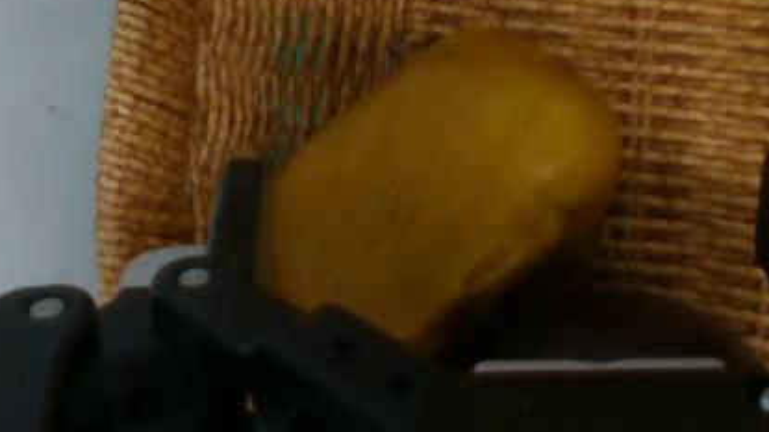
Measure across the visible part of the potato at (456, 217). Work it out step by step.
Actual span: about 4.8 cm
Edges: (361, 99), (508, 282)
Span in the image = sqrt((508 - 361)^2 + (282 - 99)^2) = 235 px
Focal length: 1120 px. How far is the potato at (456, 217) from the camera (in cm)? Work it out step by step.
Distance from the camera = focal length * actual span / span in the image = 1120 * 4.8 / 235 = 22.9 cm
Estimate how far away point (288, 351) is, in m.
0.12
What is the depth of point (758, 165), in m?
0.25
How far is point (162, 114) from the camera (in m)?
0.25
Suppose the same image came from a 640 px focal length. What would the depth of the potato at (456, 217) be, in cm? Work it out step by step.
Distance from the camera = focal length * actual span / span in the image = 640 * 4.8 / 235 = 13.1 cm
